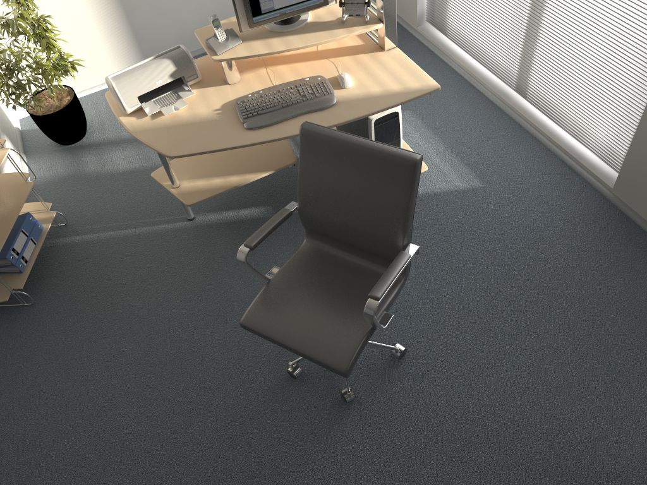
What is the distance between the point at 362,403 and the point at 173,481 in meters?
0.87

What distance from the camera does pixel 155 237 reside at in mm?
3269

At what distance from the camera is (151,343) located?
2.82m

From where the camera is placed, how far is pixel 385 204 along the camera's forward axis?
81.4 inches

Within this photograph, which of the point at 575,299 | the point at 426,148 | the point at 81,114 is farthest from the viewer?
the point at 81,114

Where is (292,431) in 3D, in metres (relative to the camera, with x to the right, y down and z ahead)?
(-0.13, 0.83, 2.45)

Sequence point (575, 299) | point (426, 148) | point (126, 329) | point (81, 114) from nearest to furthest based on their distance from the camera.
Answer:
1. point (575, 299)
2. point (126, 329)
3. point (426, 148)
4. point (81, 114)

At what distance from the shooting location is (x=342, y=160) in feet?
6.82

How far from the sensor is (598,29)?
9.03 feet

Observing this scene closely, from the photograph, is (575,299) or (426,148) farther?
(426,148)

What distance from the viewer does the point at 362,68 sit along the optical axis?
9.29 feet

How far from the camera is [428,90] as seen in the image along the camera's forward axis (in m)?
2.66

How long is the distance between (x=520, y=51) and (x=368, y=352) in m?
2.05

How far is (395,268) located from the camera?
2.01m

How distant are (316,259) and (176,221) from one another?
1274 millimetres

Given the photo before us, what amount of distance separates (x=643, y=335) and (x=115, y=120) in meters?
3.56

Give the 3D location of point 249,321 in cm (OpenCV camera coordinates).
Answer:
(-29, 31, 219)

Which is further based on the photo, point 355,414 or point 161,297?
point 161,297

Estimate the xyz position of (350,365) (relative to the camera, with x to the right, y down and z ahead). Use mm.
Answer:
(100, 447, 2029)

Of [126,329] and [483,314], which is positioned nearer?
[483,314]

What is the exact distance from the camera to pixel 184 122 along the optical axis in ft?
8.93

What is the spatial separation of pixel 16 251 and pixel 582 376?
113 inches

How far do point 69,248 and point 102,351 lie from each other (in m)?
0.80
